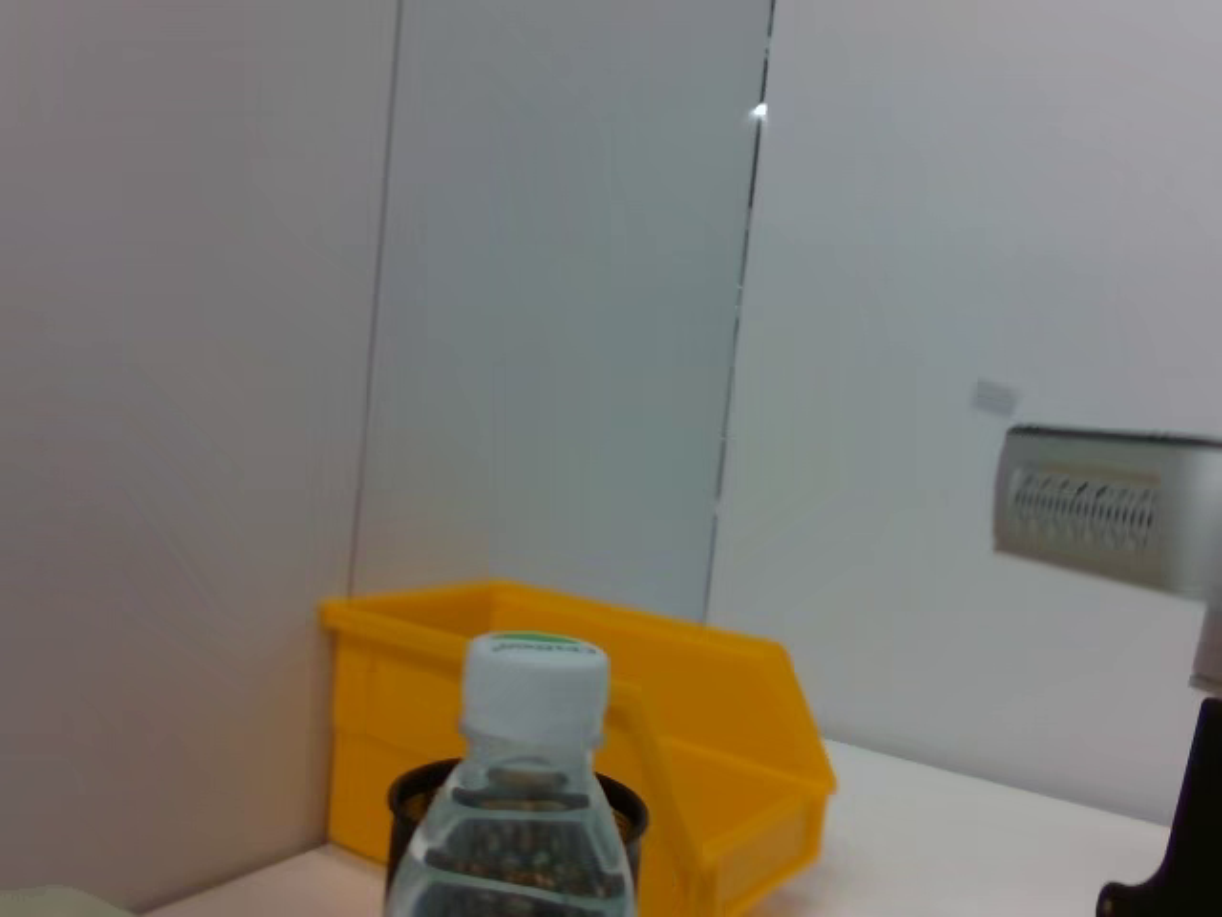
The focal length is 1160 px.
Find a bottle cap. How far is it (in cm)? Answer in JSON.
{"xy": [531, 686], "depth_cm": 23.7}
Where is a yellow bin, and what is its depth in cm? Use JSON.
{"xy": [711, 726], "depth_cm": 59.2}
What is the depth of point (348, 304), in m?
0.548
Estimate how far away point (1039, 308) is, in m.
0.796
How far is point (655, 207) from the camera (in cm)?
78.3
